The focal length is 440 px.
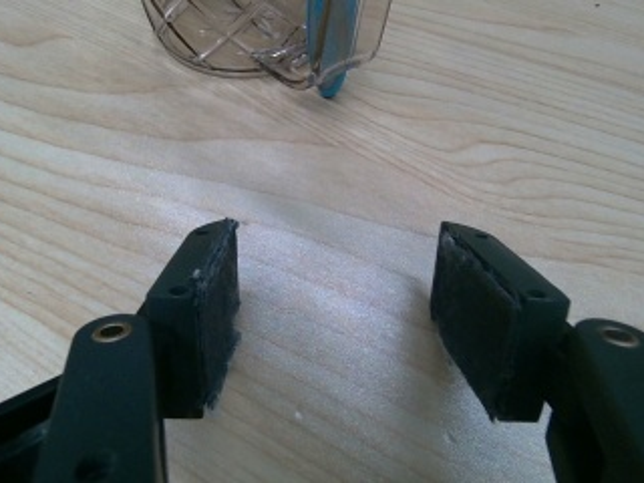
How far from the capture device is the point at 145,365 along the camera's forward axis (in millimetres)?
60

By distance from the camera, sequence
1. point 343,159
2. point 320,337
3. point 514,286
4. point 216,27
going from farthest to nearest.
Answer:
point 216,27
point 343,159
point 320,337
point 514,286

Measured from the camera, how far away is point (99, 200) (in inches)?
4.75

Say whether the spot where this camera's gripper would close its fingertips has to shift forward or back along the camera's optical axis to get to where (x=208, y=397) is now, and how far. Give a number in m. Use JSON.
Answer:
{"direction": "back", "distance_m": 0.038}

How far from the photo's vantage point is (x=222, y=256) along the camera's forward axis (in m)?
0.08

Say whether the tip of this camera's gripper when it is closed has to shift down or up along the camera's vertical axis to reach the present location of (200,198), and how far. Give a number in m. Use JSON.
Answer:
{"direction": "up", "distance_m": 0.021}

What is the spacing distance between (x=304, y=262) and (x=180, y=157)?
0.05m

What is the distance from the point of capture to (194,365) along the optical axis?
7.0 centimetres

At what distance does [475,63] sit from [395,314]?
10.2 cm

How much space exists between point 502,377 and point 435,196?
0.213 ft

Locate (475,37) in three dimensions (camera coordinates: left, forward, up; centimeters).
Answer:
(-5.7, 16.5, 7.6)

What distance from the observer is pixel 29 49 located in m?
0.15

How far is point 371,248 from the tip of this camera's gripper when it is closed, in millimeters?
13

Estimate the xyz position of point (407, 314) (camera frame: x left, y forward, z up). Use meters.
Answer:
(-0.021, 0.108, -0.018)

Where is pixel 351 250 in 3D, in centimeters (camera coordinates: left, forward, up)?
(-0.8, 11.7, -0.2)

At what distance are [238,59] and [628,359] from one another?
13.8 cm

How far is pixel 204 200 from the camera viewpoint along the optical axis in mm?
122

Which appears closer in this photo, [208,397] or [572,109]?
[208,397]

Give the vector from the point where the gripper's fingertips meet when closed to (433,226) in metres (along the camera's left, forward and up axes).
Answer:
(-0.027, 0.009, 0.013)

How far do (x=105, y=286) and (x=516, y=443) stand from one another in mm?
102

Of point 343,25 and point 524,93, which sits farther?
point 524,93

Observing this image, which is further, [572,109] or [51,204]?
[572,109]

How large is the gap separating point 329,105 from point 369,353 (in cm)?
8.2

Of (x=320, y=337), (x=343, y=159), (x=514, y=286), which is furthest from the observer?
(x=343, y=159)

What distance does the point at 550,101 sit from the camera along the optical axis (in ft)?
0.49

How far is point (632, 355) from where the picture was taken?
2.50 inches

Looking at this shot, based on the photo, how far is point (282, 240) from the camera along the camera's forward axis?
0.12 metres
